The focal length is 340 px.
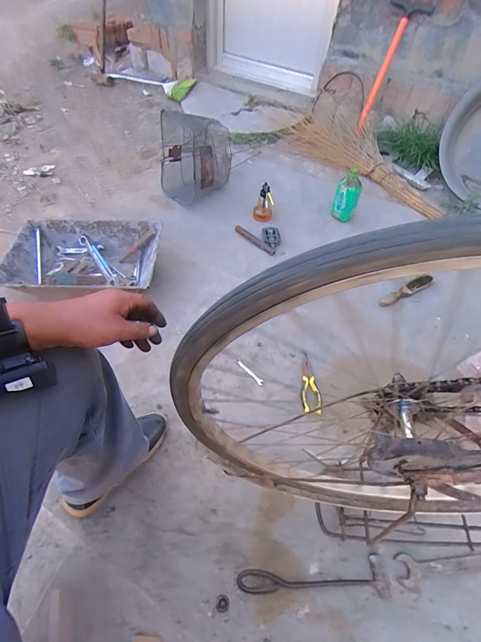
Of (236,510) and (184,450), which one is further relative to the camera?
(184,450)

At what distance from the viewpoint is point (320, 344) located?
3.459 feet

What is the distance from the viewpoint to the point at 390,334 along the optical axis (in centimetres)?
109.8

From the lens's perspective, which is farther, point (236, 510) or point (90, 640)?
point (236, 510)

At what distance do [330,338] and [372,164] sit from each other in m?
0.911

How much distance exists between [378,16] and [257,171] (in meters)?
0.757

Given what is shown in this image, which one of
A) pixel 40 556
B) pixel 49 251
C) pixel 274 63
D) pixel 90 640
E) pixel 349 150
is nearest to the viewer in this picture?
pixel 90 640

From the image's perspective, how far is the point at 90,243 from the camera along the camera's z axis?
124.1 centimetres

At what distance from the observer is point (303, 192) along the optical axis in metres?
1.482

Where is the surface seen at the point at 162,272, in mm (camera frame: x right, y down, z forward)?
(-273, -169, 1183)

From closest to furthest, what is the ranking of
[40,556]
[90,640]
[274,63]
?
1. [90,640]
2. [40,556]
3. [274,63]

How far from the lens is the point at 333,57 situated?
1.551 meters

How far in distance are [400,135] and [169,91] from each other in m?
1.224

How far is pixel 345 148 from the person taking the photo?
5.092 feet

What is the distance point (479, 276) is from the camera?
124.3 centimetres

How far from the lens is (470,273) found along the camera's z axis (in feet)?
3.995

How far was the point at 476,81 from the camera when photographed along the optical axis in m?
1.387

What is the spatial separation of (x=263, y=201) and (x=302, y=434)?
2.906ft

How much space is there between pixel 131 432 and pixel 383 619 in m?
0.603

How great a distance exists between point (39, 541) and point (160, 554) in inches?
9.92

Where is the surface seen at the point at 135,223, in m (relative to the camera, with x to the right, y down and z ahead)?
(-0.369, -0.343, 1.192)

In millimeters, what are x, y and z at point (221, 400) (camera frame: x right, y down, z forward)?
(-51, 213, 915)
